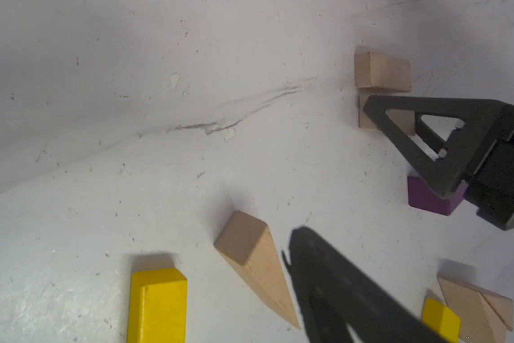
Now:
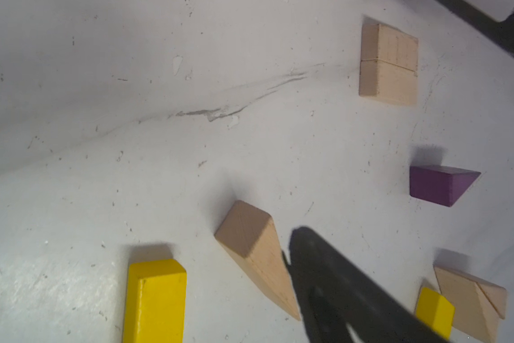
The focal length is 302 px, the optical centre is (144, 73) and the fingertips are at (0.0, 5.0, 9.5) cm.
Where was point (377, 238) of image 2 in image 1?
[378, 248]
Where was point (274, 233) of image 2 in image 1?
[271, 242]
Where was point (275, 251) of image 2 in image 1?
[272, 258]
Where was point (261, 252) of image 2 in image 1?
[258, 260]
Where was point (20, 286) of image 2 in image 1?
[29, 294]
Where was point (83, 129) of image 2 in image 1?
[87, 143]
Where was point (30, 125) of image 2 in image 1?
[38, 140]
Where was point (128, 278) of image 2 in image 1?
[131, 286]
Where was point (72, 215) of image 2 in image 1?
[77, 225]
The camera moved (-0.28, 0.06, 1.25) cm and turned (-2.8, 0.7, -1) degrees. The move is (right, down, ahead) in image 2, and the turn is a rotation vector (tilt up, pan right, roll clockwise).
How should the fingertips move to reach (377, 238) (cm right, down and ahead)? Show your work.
Match in image 1: (378, 248)
Lens distortion: small
With the camera's turn undone = (378, 248) rotated by (2.8, -0.7, 1) degrees = (363, 231)
Shift in x = 363 - 377 = -14 px
Pixels from centre = 363 - 144 = 219 px
Depth = (focal length · move right - pixels from centre · move ahead) / shift = (302 · (-0.28) - 219 · 1.25) / (-14) = (-84.56 - 273.75) / (-14) = -358.31 / (-14) = 25.6 cm
Right of the camera ≈ 19.8 cm
Down from the camera ≈ 13.1 cm
Offset = (right, down, depth) - fingertips = (19.8, 13.1, 25.6) - (0.0, 5.0, 9.5) = (19.8, 8.1, 16.1) cm
Between the fingers? no
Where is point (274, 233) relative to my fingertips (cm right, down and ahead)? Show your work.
Match in image 1: (271, 242)
Lens distortion: small
With the camera's turn undone = (271, 242) rotated by (2.8, -0.7, 1) degrees = (261, 224)
Shift in x = 261 - 274 = -13 px
Pixels from centre = 261 - 144 = 117 px
Depth = (focal length · move right - pixels from centre · move ahead) / shift = (302 · (-0.28) - 117 · 1.25) / (-13) = (-84.56 - 146.25) / (-13) = -230.81 / (-13) = 17.8 cm
Right of the camera ≈ 7.7 cm
Down from the camera ≈ 8.8 cm
Offset = (right, down, depth) - fingertips = (7.7, 8.8, 17.8) - (0.0, 5.0, 9.5) = (7.7, 3.8, 8.3) cm
Between the fingers? no
